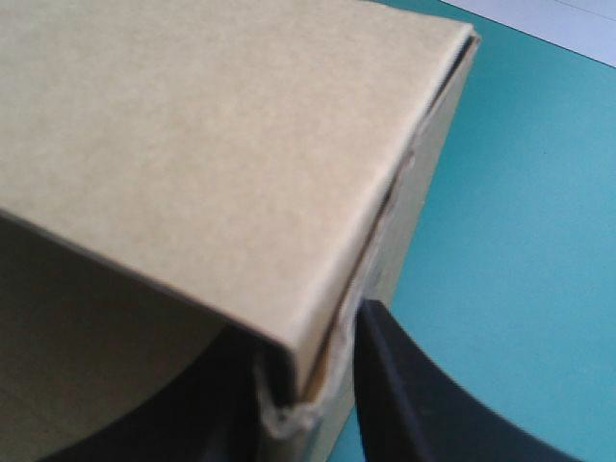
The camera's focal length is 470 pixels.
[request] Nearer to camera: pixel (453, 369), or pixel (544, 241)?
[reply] Pixel (453, 369).
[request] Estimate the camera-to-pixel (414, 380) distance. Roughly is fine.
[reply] 8 cm.
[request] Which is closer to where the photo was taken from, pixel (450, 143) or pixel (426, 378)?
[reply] Pixel (426, 378).
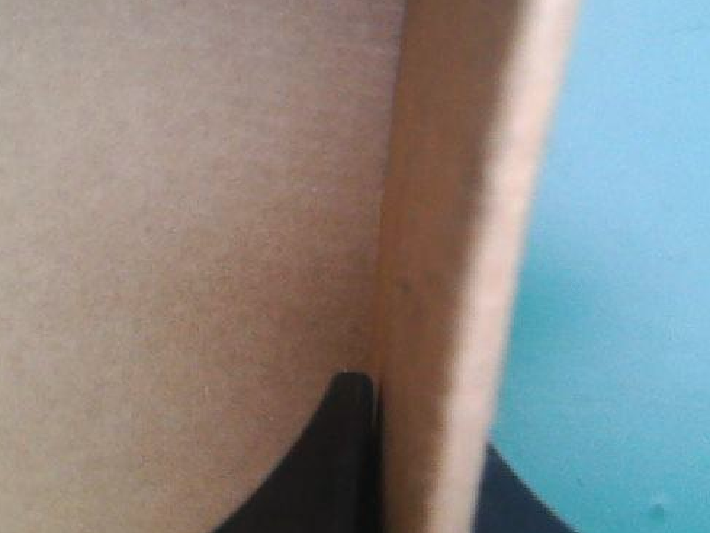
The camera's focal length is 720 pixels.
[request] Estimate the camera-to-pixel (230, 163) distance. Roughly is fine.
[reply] 15 cm.
